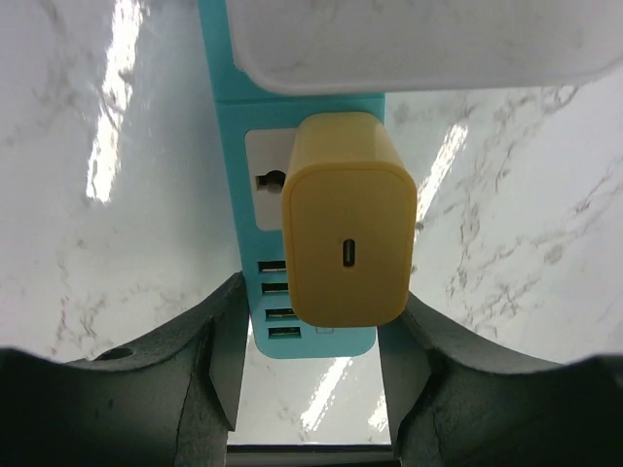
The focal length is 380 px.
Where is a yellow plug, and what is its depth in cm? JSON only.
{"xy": [348, 195], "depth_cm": 8.1}
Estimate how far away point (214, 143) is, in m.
0.142
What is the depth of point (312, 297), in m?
0.093
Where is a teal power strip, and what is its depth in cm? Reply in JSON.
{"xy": [247, 107], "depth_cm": 10.6}
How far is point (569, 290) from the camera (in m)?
0.237
